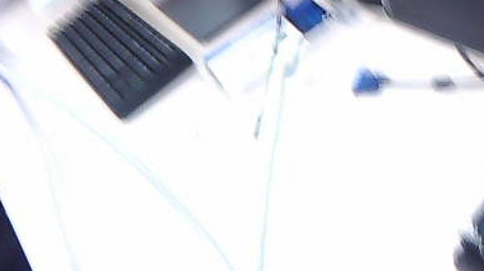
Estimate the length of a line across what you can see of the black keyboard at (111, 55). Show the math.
True size ≈ 13.6 cm
Edges: (85, 78), (149, 25)
Size in pixels = √((149 - 85)² + (78 - 25)²) = 83 px
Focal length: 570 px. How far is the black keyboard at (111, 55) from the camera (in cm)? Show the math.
Depth = focal length · true size / size in pixels = 570 · 13.6 / 83 = 93.4 cm
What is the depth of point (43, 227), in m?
0.774
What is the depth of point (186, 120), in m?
0.826
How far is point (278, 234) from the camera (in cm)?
63.1
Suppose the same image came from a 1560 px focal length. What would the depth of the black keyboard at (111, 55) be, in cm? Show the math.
Depth = focal length · true size / size in pixels = 1560 · 13.6 / 83 = 255.6 cm
